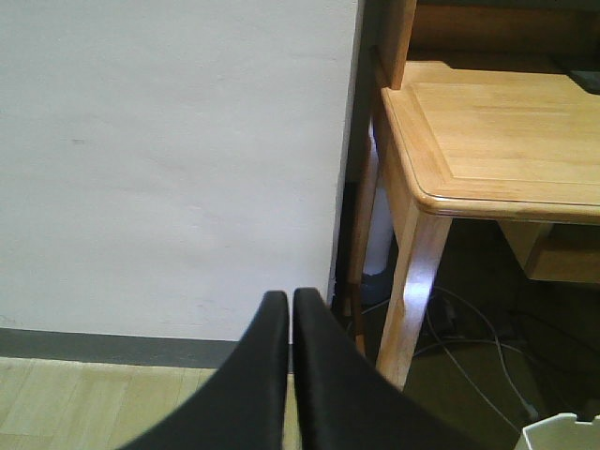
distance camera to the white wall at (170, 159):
81 cm
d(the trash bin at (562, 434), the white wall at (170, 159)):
70 cm
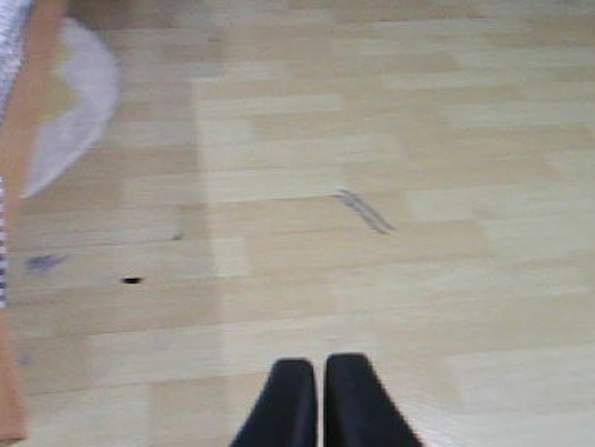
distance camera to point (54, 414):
112 cm
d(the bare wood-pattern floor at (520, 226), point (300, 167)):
44 cm
